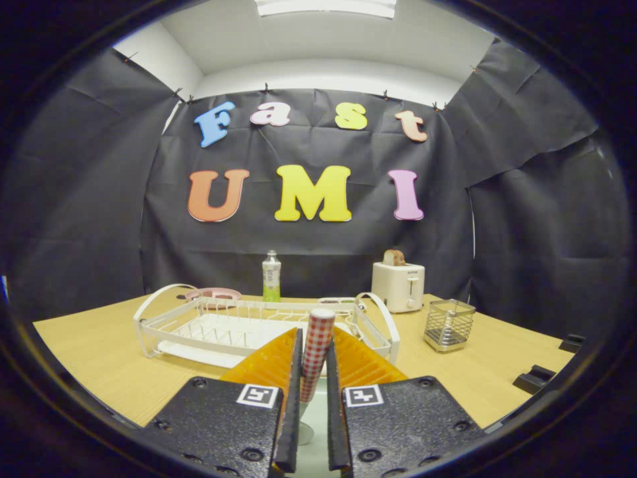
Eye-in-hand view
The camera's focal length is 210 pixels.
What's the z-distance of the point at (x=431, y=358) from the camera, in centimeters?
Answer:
28.6 cm
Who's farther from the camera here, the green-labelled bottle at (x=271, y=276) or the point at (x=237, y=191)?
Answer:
The point at (x=237, y=191)
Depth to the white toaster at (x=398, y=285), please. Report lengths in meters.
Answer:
0.607 m
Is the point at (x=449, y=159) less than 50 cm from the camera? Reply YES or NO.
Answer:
NO
